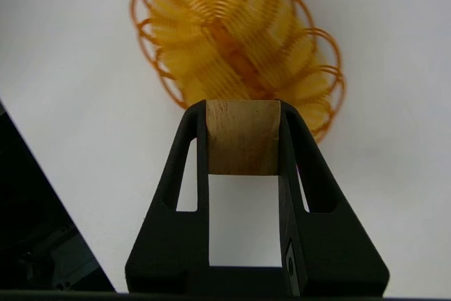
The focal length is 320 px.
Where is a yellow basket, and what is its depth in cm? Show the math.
Location: (228, 33)
Endpoints: (130, 6), (340, 58)
Size in the image = √((340 − 130)² + (58 − 6)²) = 216 px
Real size ≈ 19.9 cm
Distance = focal length × real size / size in the image = 320 × 19.9 / 216 = 29.5 cm
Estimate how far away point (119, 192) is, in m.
0.29
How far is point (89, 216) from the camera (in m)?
0.29
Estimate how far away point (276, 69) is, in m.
0.26
